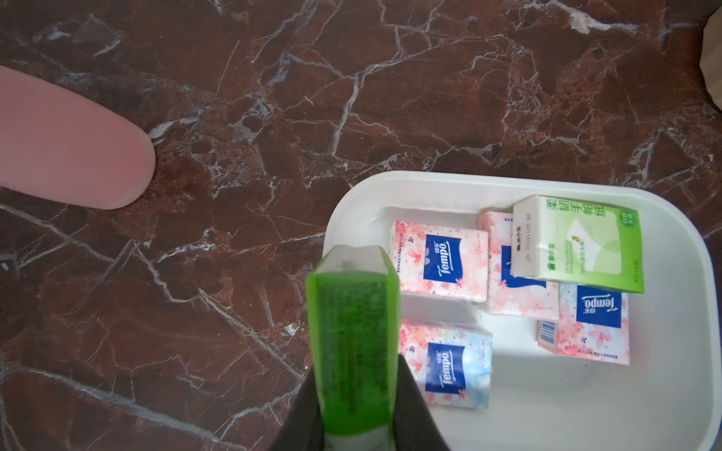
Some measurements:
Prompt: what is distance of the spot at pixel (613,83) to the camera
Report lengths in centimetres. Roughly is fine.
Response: 24 centimetres

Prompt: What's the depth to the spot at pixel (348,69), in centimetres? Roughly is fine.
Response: 25 centimetres

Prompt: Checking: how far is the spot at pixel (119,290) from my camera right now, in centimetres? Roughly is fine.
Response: 23 centimetres

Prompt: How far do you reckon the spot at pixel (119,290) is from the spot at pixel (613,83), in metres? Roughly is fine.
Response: 0.50 metres

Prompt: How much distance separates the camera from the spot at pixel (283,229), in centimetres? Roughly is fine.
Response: 23 centimetres

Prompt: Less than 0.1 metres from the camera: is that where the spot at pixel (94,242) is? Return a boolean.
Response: false

